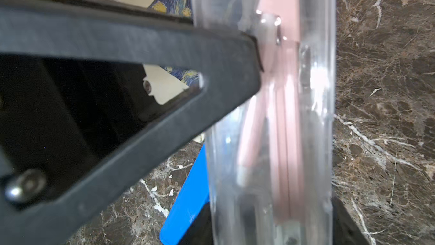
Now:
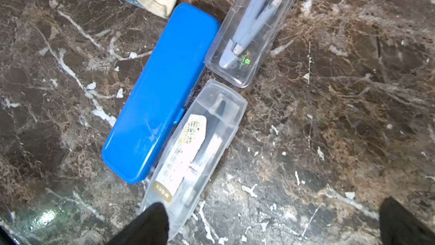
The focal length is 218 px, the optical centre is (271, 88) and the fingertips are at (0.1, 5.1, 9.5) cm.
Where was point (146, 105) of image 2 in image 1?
[187, 200]
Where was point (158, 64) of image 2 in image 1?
[196, 175]
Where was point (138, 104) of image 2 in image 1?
[183, 200]
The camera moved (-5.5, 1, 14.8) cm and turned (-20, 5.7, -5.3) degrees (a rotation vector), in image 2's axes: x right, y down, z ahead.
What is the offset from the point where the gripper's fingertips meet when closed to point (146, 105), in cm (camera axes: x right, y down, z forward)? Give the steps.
In image 1: (187, 200)
Lens distortion: small, but non-square pixels can throw off triangulation
Depth ≈ 19.7 cm
Right of the camera = (x - centre x) × depth / focal length = (146 - 271) × 19.7 / 218 = -11.3 cm
Down from the camera = (y - centre y) × depth / focal length = (105 - 88) × 19.7 / 218 = 1.5 cm
From the fingertips = (right, down, depth) - fingertips = (-11.3, 1.5, 19.7) - (0.1, 5.1, 9.5) = (-11.4, -3.6, 10.2) cm
Would the fingertips close on that exact spot? no
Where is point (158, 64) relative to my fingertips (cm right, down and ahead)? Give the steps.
In image 1: (196, 175)
Lens distortion: small, but non-square pixels can throw off triangulation
Depth ≈ 19.9 cm
Right of the camera ≈ -10.4 cm
Down from the camera ≈ -2.0 cm
From the fingertips = (right, down, depth) - fingertips = (-10.4, -2.0, 19.9) - (0.1, 5.1, 9.5) = (-10.5, -7.1, 10.4) cm
Would the fingertips close on that exact spot? no
